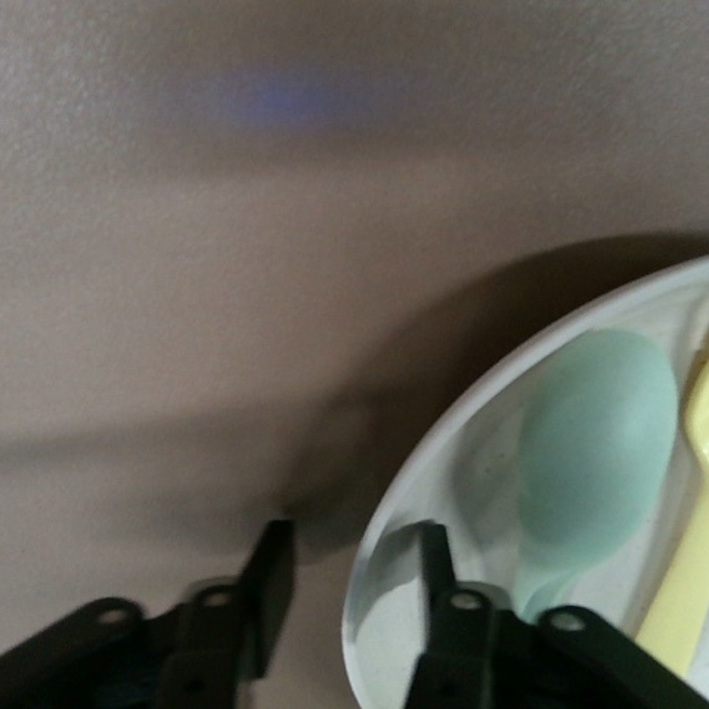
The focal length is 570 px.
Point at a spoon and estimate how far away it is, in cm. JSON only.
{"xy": [598, 427], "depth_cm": 12.1}
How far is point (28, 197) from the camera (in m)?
0.113
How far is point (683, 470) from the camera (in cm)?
15.9
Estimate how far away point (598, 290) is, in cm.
13.7
